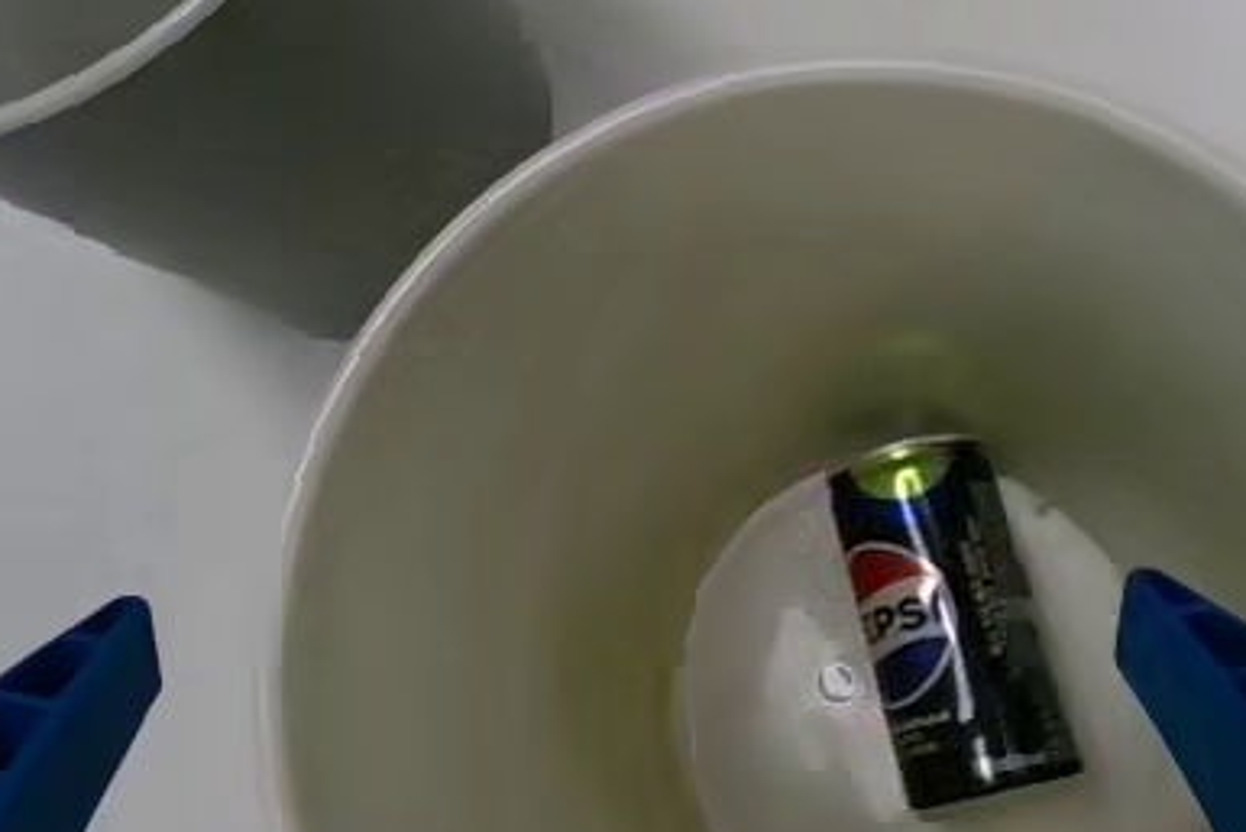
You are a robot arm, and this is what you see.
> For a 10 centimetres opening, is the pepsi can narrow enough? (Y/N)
Y.
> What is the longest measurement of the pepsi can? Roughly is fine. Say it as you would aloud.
Ten centimetres.
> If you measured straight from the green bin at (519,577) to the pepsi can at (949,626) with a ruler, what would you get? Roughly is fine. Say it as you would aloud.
Thirteen centimetres.
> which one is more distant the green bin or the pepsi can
The pepsi can.
